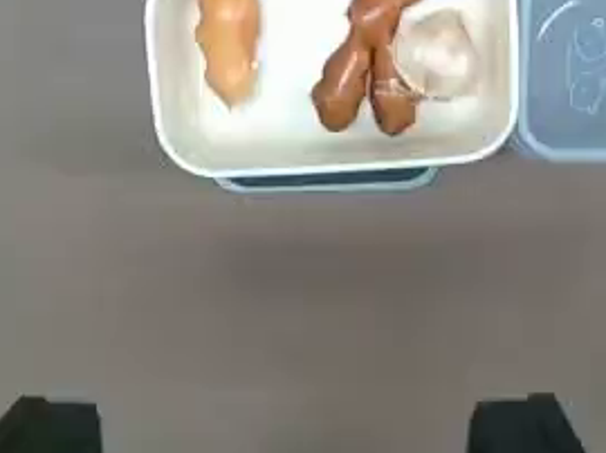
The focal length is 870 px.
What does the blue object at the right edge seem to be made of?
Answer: Plastic, by the look of it.
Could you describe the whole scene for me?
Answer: A white, round-cornered container is partly visible at the top, with a few orange-tan, brown and whitish items inside it. A blue piece with raised outlines lies to its right, and more blue shows just below the container's rim. The rest of the view is mostly a plain grey-brown surface, with two dark gripper tips in the bottom corners.
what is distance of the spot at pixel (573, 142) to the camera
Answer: approximately 563 millimeters
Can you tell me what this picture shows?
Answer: A white container holding an orange-tan item, a glossy brown item and a pale whitish item sits on a grey-brown surface, with dark gripper tips at the bottom of the view.
